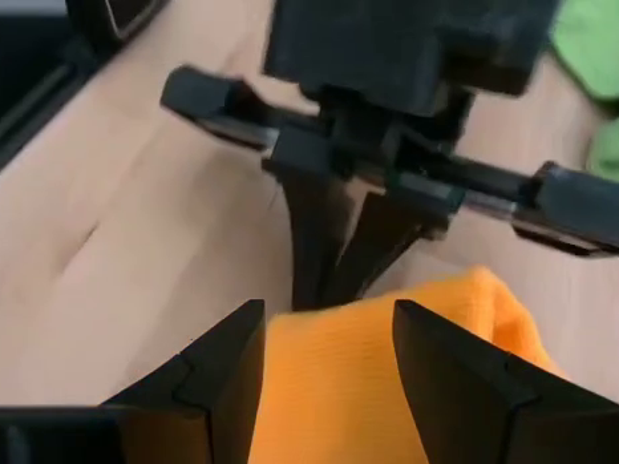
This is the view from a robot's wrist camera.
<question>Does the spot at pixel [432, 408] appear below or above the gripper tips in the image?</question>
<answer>below</answer>
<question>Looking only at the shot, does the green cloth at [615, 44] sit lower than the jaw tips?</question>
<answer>no</answer>
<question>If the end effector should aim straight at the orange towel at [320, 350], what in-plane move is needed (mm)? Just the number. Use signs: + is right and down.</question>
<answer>-2, 32</answer>
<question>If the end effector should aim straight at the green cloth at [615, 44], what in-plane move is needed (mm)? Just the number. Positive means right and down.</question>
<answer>243, -84</answer>
